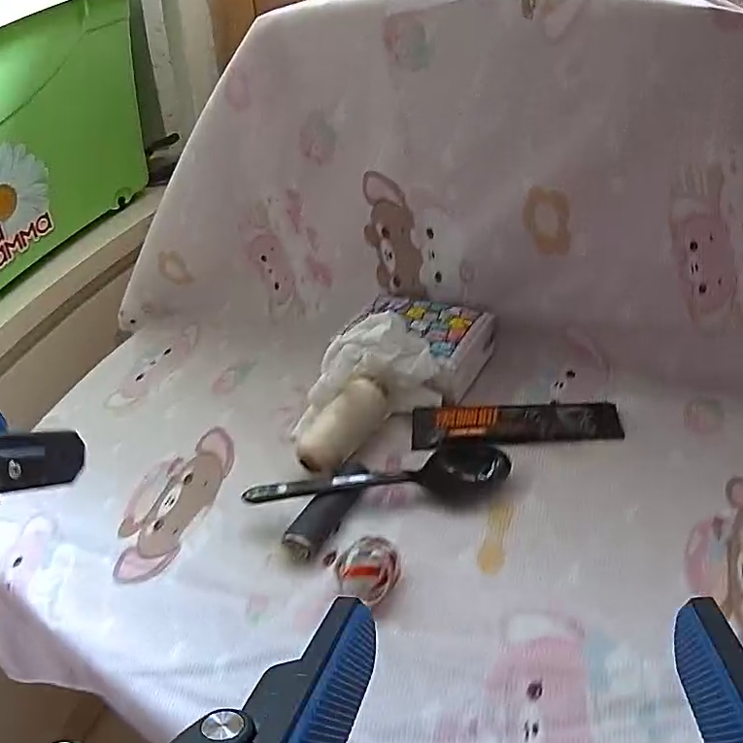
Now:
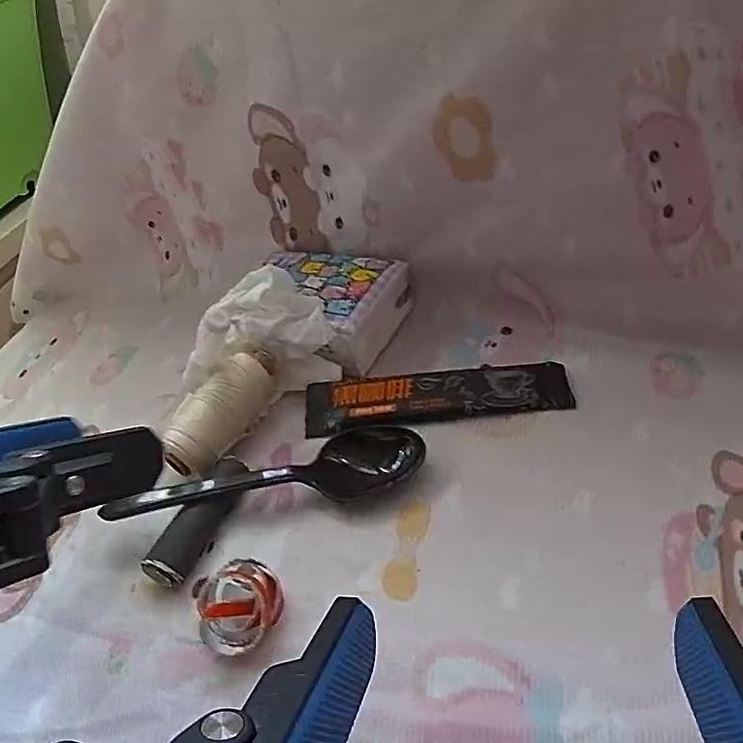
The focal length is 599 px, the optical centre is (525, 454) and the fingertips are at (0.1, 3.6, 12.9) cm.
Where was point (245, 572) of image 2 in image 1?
[372, 547]
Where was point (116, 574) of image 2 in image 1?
[252, 546]
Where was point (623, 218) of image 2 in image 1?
[668, 291]
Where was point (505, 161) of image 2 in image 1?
[578, 240]
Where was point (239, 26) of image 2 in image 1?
[359, 102]
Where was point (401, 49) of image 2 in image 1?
[500, 142]
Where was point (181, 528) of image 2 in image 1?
[314, 513]
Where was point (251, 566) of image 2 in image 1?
[377, 542]
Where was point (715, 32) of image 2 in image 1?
out of view
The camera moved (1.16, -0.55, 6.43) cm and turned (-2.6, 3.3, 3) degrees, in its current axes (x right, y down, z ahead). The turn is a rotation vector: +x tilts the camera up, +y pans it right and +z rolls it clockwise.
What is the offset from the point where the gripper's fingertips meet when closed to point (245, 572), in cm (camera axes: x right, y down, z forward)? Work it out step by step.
Same point in image 1: (372, 547)
Lens distortion: too large to triangulate
Estimated depth ≈ 15.6 cm
Right of the camera ≈ -8.0 cm
Down from the camera ≈ 3.4 cm
Offset = (right, down, depth) − fingertips = (-8.0, 3.4, 15.6) − (0.1, 3.6, 12.9) = (-8.1, -0.2, 2.7) cm
Between the fingers? no
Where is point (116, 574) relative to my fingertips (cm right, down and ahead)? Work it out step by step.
Same point in image 1: (252, 546)
Lens distortion: too large to triangulate
Estimated depth ≈ 16.8 cm
Right of the camera ≈ -14.1 cm
Down from the camera ≈ 4.2 cm
Offset = (right, down, depth) − fingertips = (-14.1, 4.2, 16.8) − (0.1, 3.6, 12.9) = (-14.2, 0.6, 3.9) cm
Between the fingers? no
